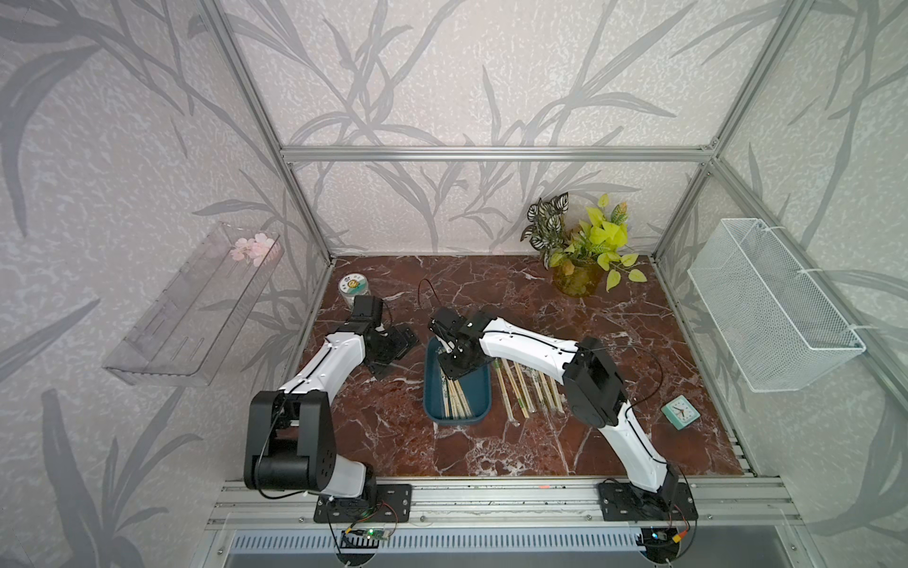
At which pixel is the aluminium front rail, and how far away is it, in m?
(723, 503), 0.764 m
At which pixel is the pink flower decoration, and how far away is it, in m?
(260, 248), 0.772 m
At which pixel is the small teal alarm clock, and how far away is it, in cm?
(679, 410), 86.0 cm
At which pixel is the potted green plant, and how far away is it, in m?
(576, 255), 0.981 m
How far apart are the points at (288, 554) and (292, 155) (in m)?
0.938
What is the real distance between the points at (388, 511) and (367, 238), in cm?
82.4
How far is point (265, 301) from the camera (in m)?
0.937
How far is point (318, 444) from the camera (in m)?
0.435
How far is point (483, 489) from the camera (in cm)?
78.0
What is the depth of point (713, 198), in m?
0.996
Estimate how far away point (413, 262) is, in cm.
121.5
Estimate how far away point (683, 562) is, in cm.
69.0
